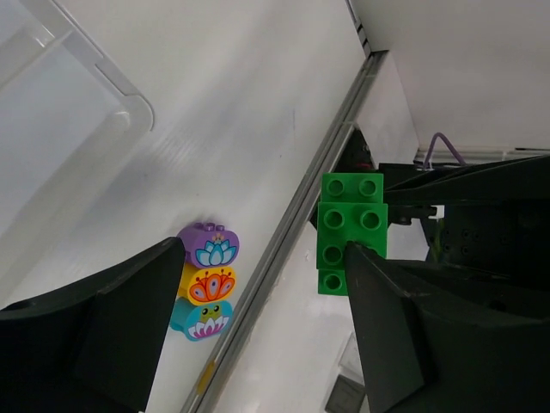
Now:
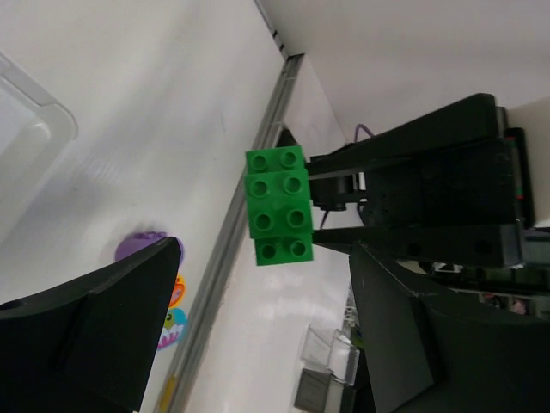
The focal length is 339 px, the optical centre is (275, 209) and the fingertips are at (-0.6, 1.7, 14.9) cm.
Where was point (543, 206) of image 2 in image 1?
out of view
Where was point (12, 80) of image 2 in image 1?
[103, 70]
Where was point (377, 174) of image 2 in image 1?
[462, 210]
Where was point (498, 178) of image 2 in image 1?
out of view
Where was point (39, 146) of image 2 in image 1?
[119, 132]
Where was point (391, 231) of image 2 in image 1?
[471, 280]
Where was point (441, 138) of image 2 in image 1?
[545, 193]
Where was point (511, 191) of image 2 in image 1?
out of view
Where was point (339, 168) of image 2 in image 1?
[419, 199]
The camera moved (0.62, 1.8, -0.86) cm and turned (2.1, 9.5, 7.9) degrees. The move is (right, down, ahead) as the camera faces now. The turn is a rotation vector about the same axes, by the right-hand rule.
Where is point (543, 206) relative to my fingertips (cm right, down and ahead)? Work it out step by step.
In image 1: out of view, so can't triangulate
Estimated depth ~ 15.8 cm
Right of the camera ~ 12.7 cm
Down from the camera ~ -0.1 cm
Offset = (right, down, depth) - fingertips = (12.7, -0.1, 15.8) - (-0.6, 1.7, 14.9) = (13.3, -1.8, 0.9) cm
Between the fingers? no
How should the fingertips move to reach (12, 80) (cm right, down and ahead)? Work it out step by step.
In image 1: (103, 70)
Lens distortion: small
With the camera's turn undone = (103, 70) rotated by (-2.1, -9.5, -7.9) degrees = (9, 101)
Disparity in y = 101 - 80 = 21 px
Pixels from centre = 101 - 209 = -108 px
Depth = (focal length * move down - pixels from centre * move ahead) / disparity = (339 * 1.8 - (-108) * (-0.86)) / 21 = (610.2 - 92.88) / 21 = 517.32 / 21 = 24.6 cm
Right of the camera ~ -19.3 cm
Down from the camera ~ -9.5 cm
Offset = (right, down, depth) - fingertips = (-19.3, -9.5, 24.6) - (-0.6, 1.7, 14.9) = (-18.7, -11.2, 9.7) cm
Between the fingers? no
